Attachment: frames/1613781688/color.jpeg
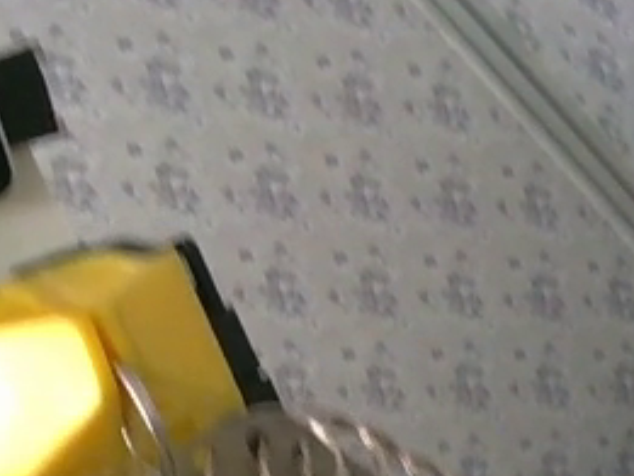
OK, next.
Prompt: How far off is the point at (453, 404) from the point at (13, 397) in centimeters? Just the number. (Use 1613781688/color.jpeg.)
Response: 76.5

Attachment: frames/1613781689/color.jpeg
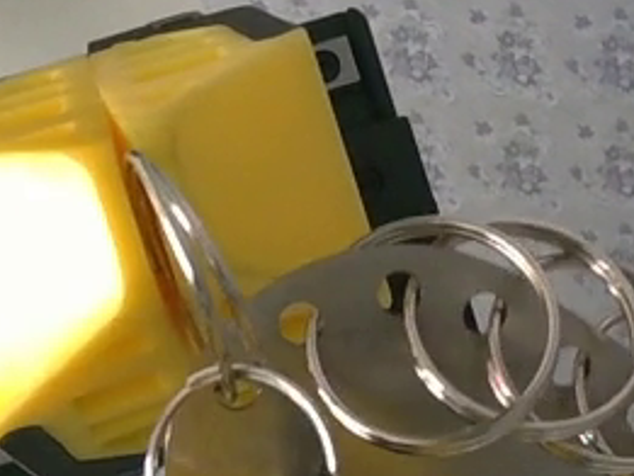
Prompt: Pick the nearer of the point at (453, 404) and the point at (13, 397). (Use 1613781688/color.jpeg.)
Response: point at (13, 397)

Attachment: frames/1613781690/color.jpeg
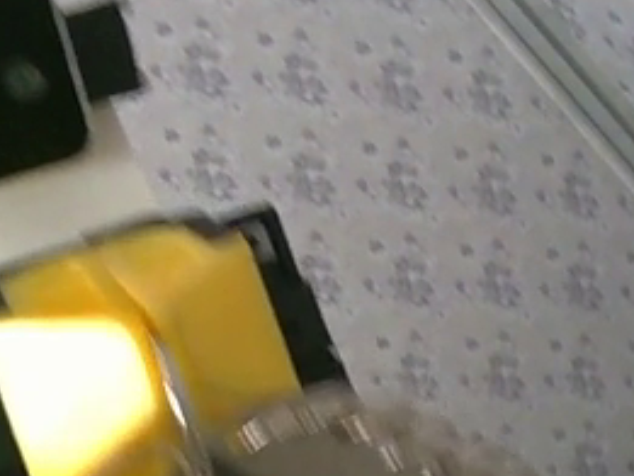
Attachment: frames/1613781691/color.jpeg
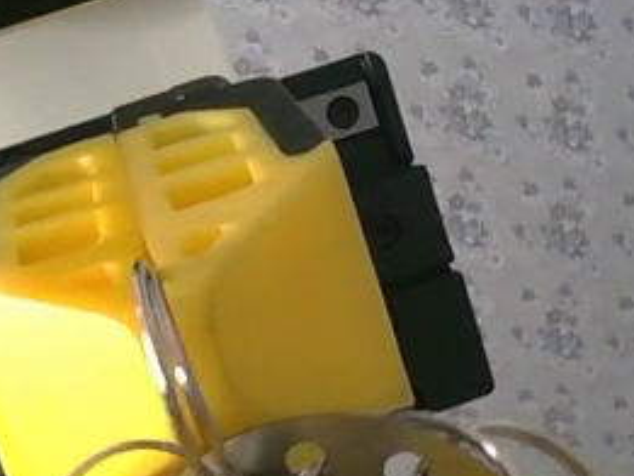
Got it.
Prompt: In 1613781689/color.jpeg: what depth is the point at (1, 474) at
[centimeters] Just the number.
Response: 16.7

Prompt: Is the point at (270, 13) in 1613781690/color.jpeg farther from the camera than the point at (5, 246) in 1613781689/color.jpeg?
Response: yes

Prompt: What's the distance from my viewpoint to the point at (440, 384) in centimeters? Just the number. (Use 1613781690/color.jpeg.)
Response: 87.4

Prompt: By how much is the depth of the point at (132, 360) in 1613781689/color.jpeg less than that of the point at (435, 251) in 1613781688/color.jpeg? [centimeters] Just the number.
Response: 79.7

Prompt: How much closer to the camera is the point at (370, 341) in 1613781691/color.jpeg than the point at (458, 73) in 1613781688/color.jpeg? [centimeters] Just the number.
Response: 79.6

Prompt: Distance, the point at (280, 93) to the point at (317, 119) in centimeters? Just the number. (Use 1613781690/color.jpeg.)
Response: 3.9

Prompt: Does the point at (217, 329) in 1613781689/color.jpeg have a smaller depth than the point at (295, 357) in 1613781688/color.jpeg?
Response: yes

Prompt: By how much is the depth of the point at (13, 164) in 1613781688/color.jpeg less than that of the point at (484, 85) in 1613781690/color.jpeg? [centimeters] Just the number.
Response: 66.0

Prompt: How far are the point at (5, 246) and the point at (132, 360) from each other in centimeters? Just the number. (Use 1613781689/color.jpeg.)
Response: 1.7

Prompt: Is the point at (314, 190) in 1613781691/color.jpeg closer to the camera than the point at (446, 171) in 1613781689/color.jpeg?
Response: yes

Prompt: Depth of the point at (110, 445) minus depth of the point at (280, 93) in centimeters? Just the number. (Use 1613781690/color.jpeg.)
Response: -69.7

